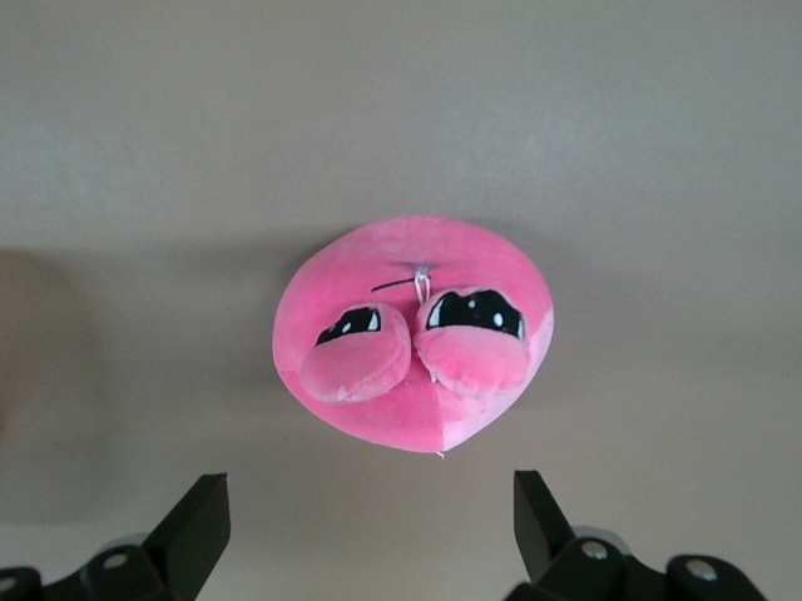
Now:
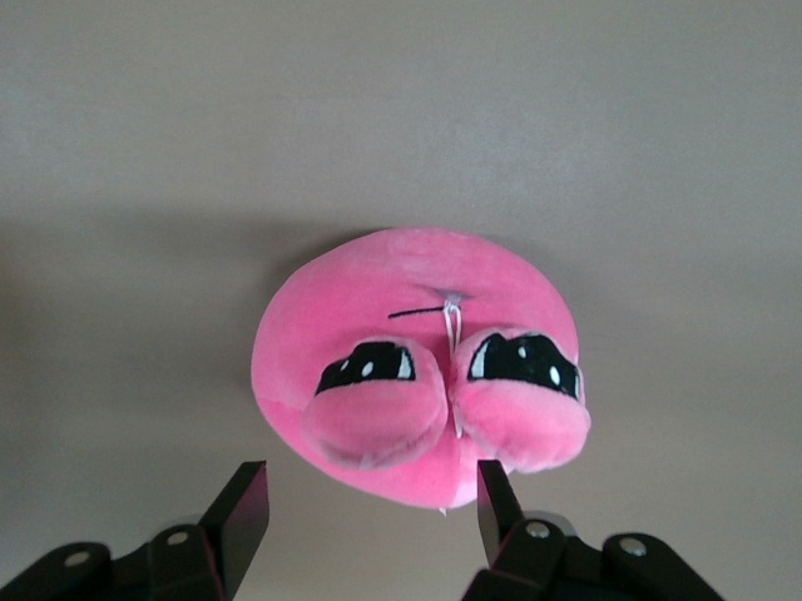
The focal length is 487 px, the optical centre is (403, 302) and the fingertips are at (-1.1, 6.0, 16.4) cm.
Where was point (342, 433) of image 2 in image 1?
[325, 375]
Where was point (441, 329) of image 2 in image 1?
[413, 296]
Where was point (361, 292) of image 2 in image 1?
[349, 273]
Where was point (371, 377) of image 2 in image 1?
[347, 332]
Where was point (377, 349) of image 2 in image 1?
[356, 314]
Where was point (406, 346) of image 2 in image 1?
[377, 308]
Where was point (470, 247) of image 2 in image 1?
[443, 227]
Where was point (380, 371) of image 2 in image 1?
[355, 327]
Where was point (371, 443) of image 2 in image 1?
[345, 379]
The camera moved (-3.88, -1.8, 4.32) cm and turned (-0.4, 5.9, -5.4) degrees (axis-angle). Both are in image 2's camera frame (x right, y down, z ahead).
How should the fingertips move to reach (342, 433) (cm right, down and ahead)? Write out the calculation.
Same point in image 1: (325, 375)
Lens distortion: small
With the camera's turn undone = (325, 375) rotated by (0.4, -5.9, 5.4) degrees = (266, 363)
Parallax in x = 266 - 342 = -76 px
Pixels from centre = 266 - 403 = -137 px
Depth = (focal length * move right - pixels from centre * move ahead) / parallax = (487 * (-3.88) - (-137) * 4.32) / (-76) = (-1889.56 - (-591.84)) / (-76) = -1297.72 / (-76) = 17.1 cm
Right of the camera = (x - centre x) * depth / focal length = (342 - 403) * 17.1 / 487 = -2.1 cm
Down from the camera = (y - centre y) * depth / focal length = (433 - 302) * 17.1 / 487 = 4.6 cm
Offset = (right, down, depth) - fingertips = (-2.1, 4.6, 17.1) - (-1.1, 6.0, 16.4) = (-1.0, -1.4, 0.7) cm
Between the fingers? maybe
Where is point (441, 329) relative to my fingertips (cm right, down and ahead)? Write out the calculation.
Same point in image 1: (413, 296)
Lens distortion: small
With the camera's turn undone = (413, 296) rotated by (0.4, -5.9, 5.4) degrees = (364, 291)
Parallax in x = 364 - 441 = -77 px
Pixels from centre = 364 - 403 = -39 px
Depth = (focal length * move right - pixels from centre * move ahead) / parallax = (487 * (-3.88) - (-39) * 4.32) / (-77) = (-1889.56 - (-168.48)) / (-77) = -1721.08 / (-77) = 22.4 cm
Right of the camera = (x - centre x) * depth / focal length = (441 - 403) * 22.4 / 487 = 1.7 cm
Down from the camera = (y - centre y) * depth / focal length = (329 - 302) * 22.4 / 487 = 1.2 cm
Offset = (right, down, depth) - fingertips = (1.7, 1.2, 22.4) - (-1.1, 6.0, 16.4) = (2.8, -4.8, 6.0) cm
Between the fingers? no
